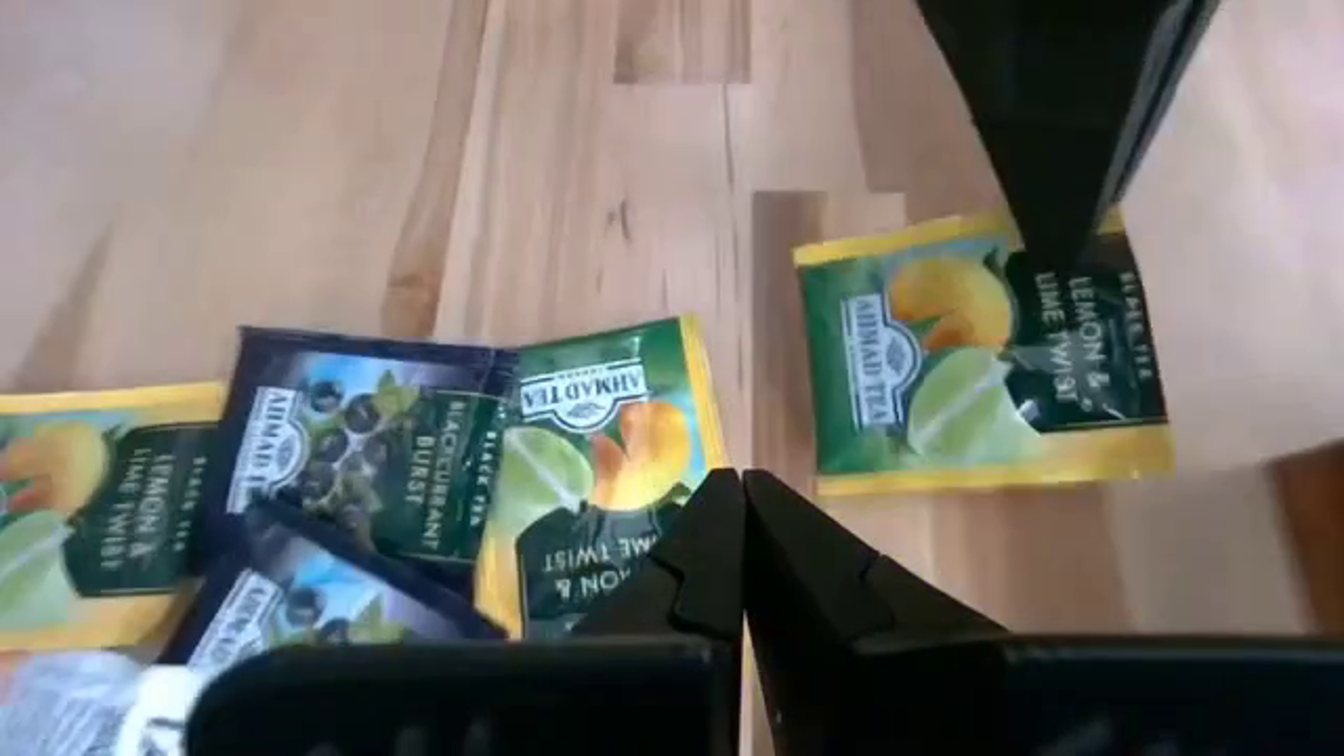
How wide is the yellow-green tea sachet at (988,379) where the fingers would close on it? Roughly 85 mm
Estimate how far from the lens the yellow-green tea sachet at (988,379) is. Roughly 173 mm
